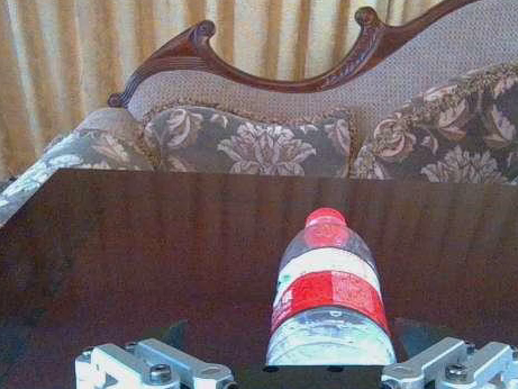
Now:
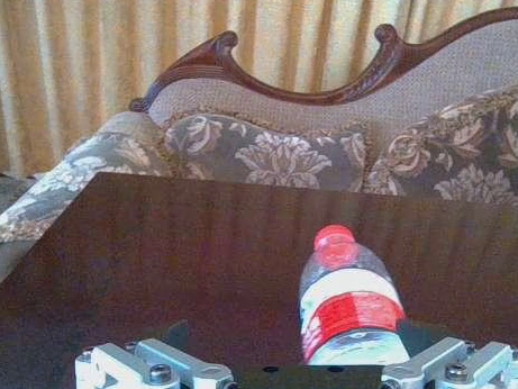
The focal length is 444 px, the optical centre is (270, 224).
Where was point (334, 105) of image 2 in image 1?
[316, 91]
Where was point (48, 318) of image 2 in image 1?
out of view
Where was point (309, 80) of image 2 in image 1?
[291, 68]
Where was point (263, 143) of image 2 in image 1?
[245, 133]
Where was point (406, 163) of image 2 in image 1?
[391, 148]
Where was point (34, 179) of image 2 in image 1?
[17, 181]
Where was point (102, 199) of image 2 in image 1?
[62, 196]
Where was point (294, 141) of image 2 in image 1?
[277, 130]
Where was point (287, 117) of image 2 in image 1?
[269, 106]
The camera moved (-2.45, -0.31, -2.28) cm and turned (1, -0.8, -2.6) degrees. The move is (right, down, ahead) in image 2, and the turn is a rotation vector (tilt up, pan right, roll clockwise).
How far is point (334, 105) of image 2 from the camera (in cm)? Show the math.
Same point in image 1: (316, 91)
Lens distortion: small
Without the rotation = (316, 91) rotated by (-1, 0.8, 2.6) degrees = (328, 102)
Parallax in x = 328 - 334 = -6 px, too small to triangulate
Estimated depth ~ 165.3 cm
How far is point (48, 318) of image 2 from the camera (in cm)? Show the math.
Same point in image 1: out of view, so can't triangulate
Estimated depth ~ 31.1 cm
